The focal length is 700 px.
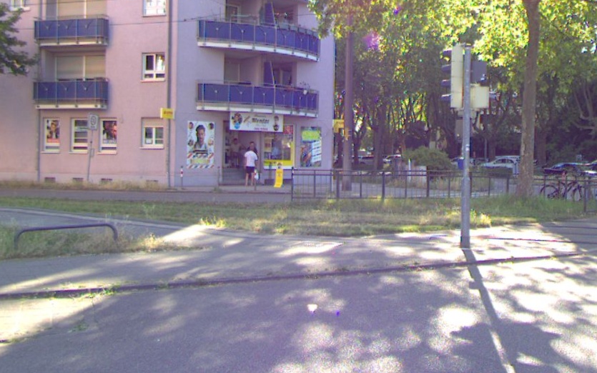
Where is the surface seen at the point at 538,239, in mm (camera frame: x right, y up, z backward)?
(4444, -942, -12740)

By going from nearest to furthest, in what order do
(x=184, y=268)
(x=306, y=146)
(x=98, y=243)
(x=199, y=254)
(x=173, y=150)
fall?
(x=184, y=268) → (x=199, y=254) → (x=98, y=243) → (x=173, y=150) → (x=306, y=146)

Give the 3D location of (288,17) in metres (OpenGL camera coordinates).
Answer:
(-0.48, 8.12, -35.06)

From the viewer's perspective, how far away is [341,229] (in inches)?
562

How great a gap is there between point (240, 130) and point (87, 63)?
24.8ft

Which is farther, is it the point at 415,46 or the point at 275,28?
the point at 415,46

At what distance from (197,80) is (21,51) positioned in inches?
304

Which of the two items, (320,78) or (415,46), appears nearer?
(320,78)

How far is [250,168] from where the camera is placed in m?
27.9

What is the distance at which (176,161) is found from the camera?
103ft

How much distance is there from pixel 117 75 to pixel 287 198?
13.9 metres

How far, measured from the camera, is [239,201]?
21165 mm

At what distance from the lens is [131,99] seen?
3176cm

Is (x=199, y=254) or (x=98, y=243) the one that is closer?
(x=199, y=254)

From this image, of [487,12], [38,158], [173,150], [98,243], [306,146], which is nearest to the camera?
[98,243]

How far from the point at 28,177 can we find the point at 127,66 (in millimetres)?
6140

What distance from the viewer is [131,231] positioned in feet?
41.2

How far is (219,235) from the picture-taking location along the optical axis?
44.1 feet

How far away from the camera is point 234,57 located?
3469cm

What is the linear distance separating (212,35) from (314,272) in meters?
23.8

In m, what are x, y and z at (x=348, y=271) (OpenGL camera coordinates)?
(0.69, -1.11, -9.61)

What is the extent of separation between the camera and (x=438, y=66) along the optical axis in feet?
41.2

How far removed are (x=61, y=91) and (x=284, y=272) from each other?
25695 mm
